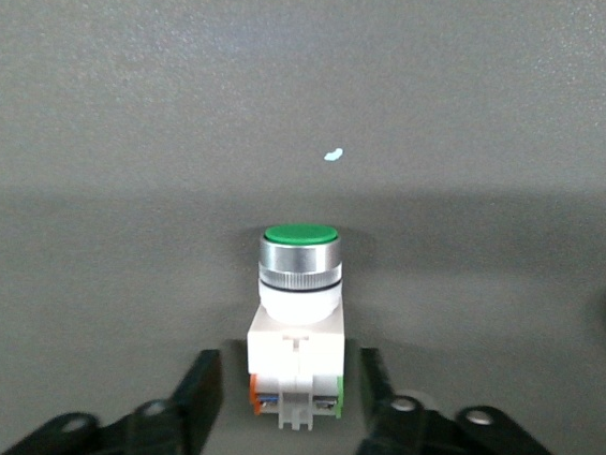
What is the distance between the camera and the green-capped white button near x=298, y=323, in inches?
Roughly 5.2 inches.

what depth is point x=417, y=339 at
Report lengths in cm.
Roughly 16.3 centimeters.

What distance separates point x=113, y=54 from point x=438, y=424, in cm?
Roughly 15.8 centimeters.

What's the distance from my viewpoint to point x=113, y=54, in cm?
Roughly 14.6 centimeters.

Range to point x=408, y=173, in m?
Roughly 0.148 meters.

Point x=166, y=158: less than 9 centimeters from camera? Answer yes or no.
No.

